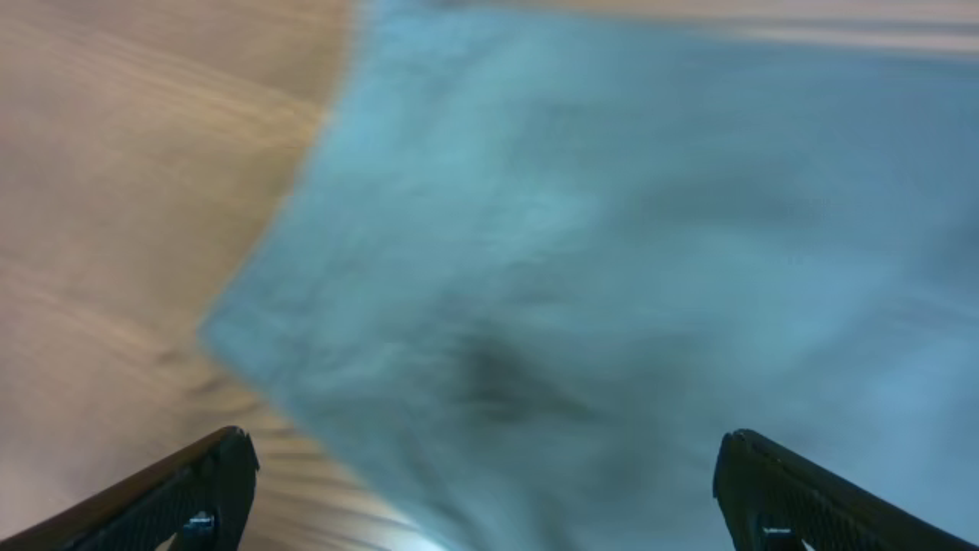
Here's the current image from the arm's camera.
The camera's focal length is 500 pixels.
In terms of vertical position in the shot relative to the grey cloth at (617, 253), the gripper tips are further down.
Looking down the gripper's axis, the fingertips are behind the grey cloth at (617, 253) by 13.1 cm.
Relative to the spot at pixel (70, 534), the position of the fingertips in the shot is higher.
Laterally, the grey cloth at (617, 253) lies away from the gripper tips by 5.7 cm right.
